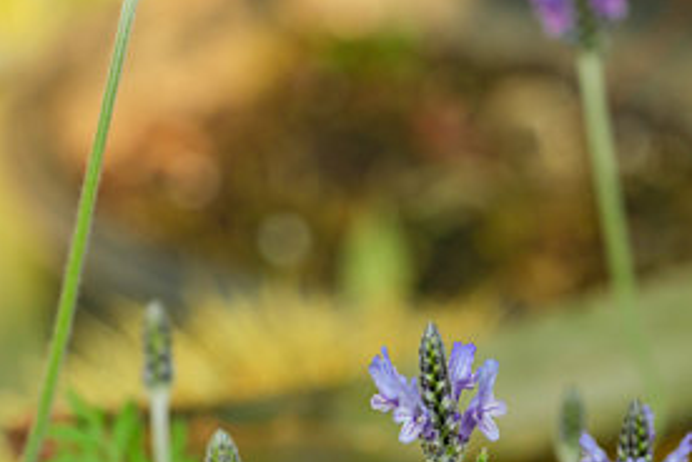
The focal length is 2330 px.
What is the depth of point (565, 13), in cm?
49.6
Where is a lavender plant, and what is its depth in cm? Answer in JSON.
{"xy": [582, 21], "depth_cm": 49.5}
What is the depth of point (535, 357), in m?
0.573
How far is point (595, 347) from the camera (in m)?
0.580
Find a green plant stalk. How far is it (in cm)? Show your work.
Location: (613, 212)
Edges: (585, 48), (655, 408)
Size in the image = √((655 - 585)² + (408 - 48)²) = 367 px
Real size ≈ 8.0 cm
Distance from the camera = focal length · real size / size in the image = 2330 · 8.0 / 367 = 50.8 cm
